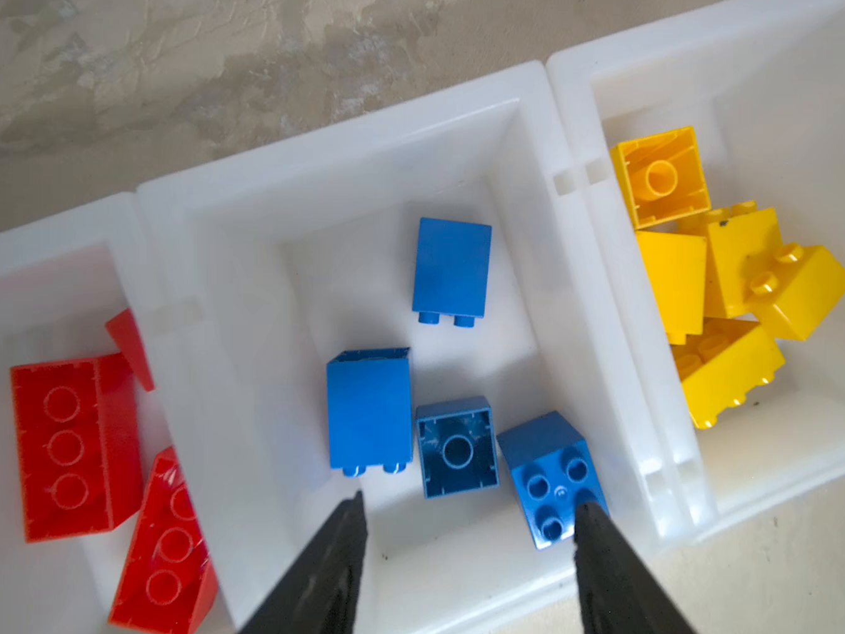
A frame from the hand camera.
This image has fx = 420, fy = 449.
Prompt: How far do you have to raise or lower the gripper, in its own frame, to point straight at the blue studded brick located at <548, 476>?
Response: down by 4.4 cm

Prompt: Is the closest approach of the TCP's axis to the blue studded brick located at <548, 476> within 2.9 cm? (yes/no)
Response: no

